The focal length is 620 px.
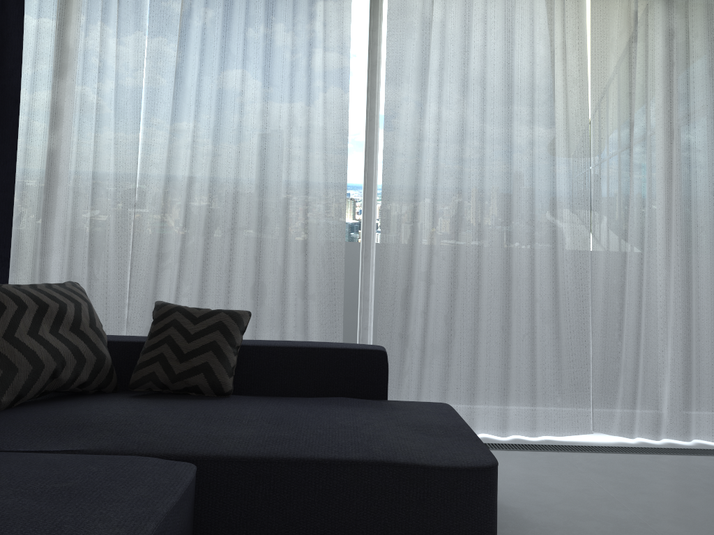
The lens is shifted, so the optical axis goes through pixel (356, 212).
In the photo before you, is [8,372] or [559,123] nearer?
[8,372]

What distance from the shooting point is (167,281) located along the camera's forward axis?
3217mm

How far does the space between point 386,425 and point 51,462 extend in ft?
3.26

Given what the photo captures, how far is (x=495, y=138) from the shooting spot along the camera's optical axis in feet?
10.9

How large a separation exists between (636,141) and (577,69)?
1.65ft

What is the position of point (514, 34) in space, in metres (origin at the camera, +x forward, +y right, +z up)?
(3.32, 0.85, 0.96)

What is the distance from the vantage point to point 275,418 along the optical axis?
2.01m

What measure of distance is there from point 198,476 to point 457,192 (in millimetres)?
1982

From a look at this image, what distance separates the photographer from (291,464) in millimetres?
1698

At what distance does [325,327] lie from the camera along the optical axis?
10.6 feet

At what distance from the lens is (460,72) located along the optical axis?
3.29 meters

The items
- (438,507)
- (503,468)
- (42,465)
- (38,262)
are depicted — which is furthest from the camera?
(38,262)

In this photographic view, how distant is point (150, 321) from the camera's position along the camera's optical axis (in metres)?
3.15

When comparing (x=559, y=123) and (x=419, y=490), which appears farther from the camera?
(x=559, y=123)

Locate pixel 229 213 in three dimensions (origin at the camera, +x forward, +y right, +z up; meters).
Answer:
(3.26, -0.67, 0.00)

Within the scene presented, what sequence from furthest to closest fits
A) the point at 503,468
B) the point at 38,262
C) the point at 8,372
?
the point at 38,262, the point at 503,468, the point at 8,372

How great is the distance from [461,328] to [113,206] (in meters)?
1.93

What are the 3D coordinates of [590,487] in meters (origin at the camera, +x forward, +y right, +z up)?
(2.44, 0.92, -1.09)

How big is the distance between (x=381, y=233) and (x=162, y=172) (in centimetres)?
122

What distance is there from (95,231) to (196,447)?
1794 mm

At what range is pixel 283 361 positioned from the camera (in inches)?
100

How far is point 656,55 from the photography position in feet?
11.1

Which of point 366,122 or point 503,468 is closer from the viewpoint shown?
point 503,468
